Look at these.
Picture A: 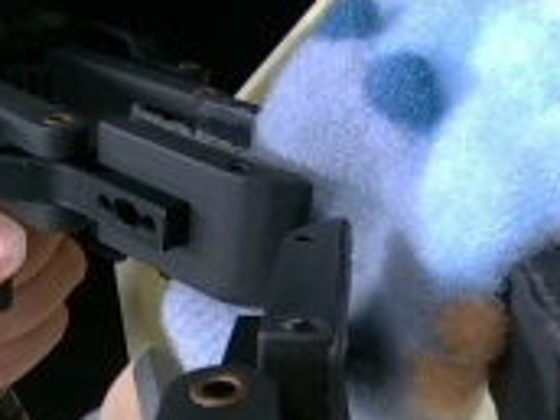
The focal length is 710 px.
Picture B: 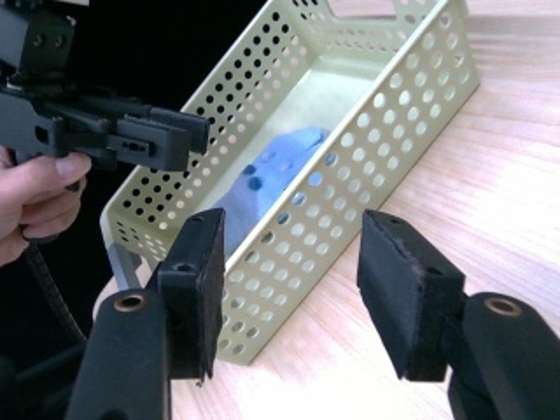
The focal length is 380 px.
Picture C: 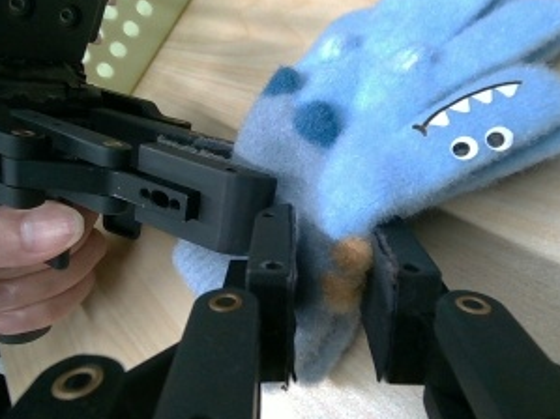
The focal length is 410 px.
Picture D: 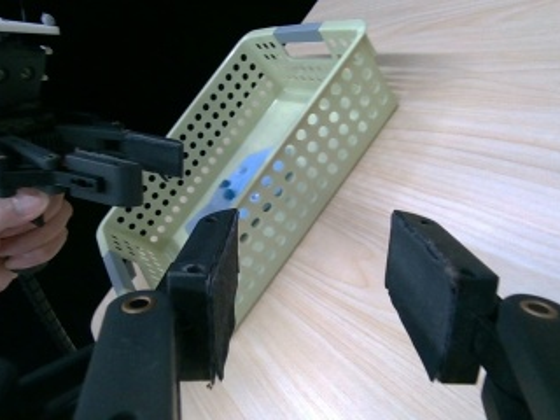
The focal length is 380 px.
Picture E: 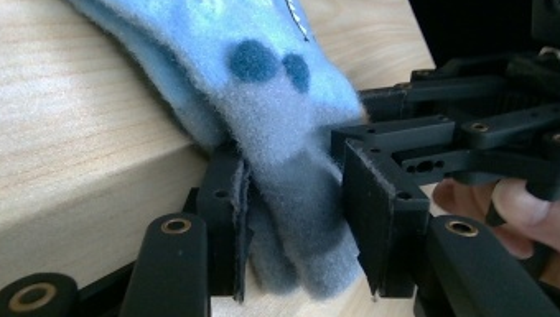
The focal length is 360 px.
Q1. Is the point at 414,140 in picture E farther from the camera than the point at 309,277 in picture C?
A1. Yes.

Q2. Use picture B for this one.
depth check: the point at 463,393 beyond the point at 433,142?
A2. No.

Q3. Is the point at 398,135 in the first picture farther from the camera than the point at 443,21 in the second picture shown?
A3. No.

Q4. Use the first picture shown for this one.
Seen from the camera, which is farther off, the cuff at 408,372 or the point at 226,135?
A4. The point at 226,135.

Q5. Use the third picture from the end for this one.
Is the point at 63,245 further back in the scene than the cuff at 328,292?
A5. Yes.

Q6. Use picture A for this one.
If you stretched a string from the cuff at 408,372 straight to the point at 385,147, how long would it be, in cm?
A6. 3.1 centimetres.

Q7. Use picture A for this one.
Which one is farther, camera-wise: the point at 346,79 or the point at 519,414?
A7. The point at 346,79.

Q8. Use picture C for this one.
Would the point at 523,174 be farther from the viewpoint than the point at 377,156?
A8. Yes.

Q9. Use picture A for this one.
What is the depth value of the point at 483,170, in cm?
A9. 8.7 centimetres.

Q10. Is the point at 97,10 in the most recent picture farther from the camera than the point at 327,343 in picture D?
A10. No.

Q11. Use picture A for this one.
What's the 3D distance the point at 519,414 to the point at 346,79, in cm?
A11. 5.4 centimetres.

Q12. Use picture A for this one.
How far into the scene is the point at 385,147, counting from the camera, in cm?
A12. 9.8 centimetres.

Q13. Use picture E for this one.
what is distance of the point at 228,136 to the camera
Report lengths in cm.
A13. 9.2 centimetres.

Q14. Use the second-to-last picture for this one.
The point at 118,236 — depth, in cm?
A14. 42.9 centimetres.

